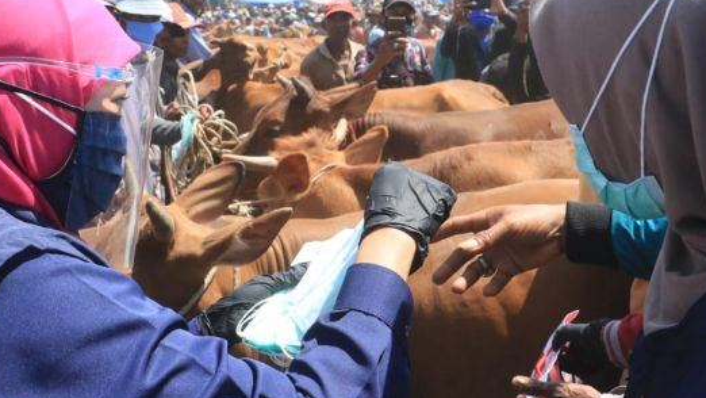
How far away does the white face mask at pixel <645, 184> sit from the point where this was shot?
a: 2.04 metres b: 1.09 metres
b: 1.09 metres
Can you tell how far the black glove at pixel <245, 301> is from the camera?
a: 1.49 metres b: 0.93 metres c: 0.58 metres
a: 1.49 metres
